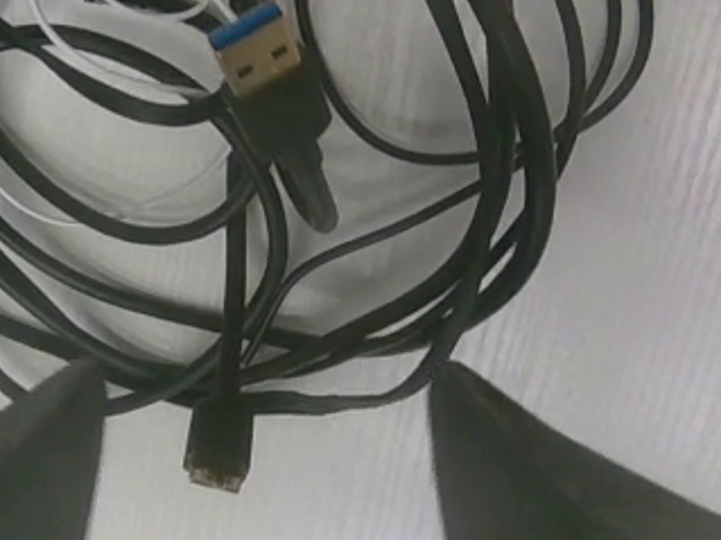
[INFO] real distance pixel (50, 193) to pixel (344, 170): 9.3 centimetres
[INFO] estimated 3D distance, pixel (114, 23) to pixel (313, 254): 9.1 centimetres
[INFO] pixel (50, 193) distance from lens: 26.6 centimetres
